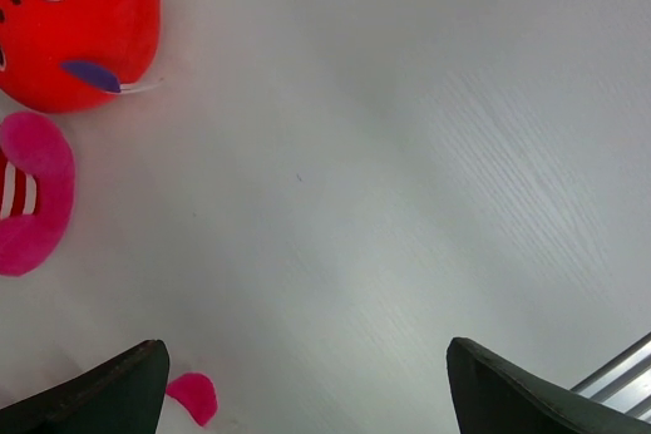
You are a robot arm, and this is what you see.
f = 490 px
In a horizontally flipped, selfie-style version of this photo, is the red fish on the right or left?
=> right
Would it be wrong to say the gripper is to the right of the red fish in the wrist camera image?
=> no
